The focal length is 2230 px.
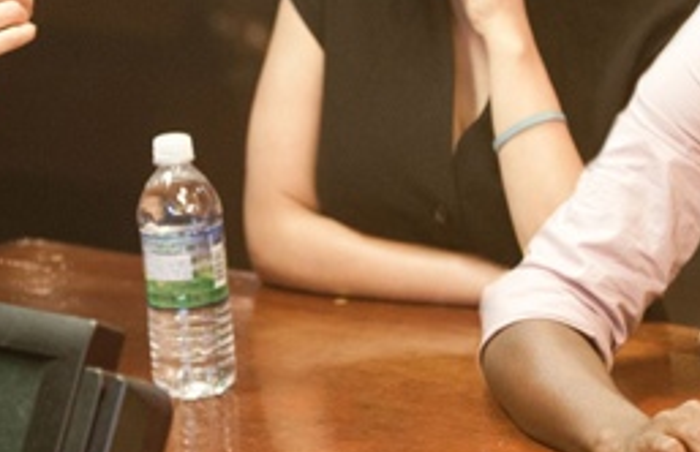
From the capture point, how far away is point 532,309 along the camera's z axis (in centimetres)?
235

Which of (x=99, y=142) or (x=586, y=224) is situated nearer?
(x=586, y=224)

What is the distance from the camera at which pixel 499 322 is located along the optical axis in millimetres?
2364

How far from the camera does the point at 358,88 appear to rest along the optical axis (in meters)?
3.00

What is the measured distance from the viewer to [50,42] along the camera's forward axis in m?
4.80

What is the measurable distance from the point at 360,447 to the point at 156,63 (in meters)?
2.58

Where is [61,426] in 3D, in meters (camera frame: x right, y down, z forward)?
(-0.21, 0.14, 1.59)

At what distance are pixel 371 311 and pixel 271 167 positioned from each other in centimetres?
33

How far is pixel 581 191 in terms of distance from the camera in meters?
2.49

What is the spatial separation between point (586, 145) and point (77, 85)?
2.06 meters

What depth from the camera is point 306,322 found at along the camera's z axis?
8.89 ft

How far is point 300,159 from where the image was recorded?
2.99m

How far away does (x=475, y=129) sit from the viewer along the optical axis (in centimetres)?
292

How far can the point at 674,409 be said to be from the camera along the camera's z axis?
2.09 meters

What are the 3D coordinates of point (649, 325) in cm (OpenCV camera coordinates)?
(35, 12, 261)

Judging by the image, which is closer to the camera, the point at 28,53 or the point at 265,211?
the point at 265,211

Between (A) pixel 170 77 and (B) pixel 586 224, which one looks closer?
(B) pixel 586 224

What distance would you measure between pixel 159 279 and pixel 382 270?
370 mm

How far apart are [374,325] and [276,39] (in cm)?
55

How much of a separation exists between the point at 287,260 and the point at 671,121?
23.6 inches

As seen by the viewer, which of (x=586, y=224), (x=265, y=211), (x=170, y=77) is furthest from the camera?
(x=170, y=77)

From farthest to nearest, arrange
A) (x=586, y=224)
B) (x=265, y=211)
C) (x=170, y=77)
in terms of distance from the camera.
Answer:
1. (x=170, y=77)
2. (x=265, y=211)
3. (x=586, y=224)

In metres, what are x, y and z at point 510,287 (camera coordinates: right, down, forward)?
(0.17, 0.07, 2.40)
